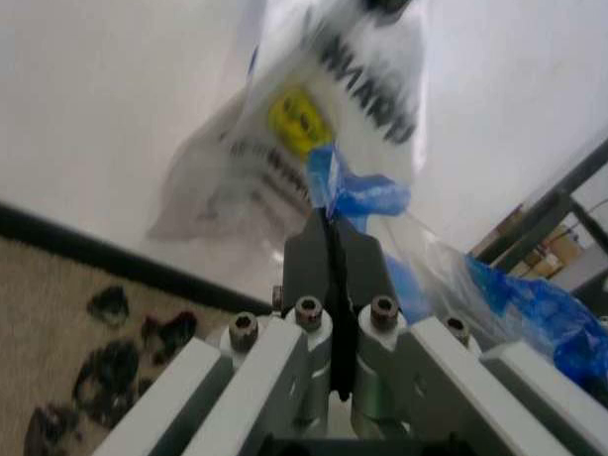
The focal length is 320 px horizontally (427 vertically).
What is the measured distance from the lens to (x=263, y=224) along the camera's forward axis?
521 mm

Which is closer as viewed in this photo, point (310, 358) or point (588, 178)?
point (310, 358)

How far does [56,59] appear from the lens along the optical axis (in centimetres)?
36.7

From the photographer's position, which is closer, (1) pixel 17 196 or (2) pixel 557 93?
(1) pixel 17 196

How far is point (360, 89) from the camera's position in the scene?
0.423 metres

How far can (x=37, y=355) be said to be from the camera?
1.419 feet

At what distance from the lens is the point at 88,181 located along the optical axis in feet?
1.502

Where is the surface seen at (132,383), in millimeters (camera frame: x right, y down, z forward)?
(-266, 180, 493)

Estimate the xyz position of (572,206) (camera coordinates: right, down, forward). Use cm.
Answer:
(91.1, -5.4, 109.7)

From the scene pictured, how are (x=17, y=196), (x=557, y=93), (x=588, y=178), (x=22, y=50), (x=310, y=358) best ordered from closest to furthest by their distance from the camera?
(x=310, y=358) < (x=22, y=50) < (x=17, y=196) < (x=557, y=93) < (x=588, y=178)

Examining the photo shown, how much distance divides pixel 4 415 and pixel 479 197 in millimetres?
796

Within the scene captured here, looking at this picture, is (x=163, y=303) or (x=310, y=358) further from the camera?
(x=163, y=303)

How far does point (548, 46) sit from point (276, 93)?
16.63 inches

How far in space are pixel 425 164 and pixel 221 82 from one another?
361mm

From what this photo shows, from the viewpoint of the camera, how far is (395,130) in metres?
0.436

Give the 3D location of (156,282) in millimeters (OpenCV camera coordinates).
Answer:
(-269, 74, 587)

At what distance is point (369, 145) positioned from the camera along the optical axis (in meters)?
0.449

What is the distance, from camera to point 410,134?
0.435 metres

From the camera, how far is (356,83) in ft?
1.379

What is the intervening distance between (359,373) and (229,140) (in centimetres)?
32.7

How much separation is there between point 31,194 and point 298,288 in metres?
0.525

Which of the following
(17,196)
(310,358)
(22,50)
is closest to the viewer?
(310,358)

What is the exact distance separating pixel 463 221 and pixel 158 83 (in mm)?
603
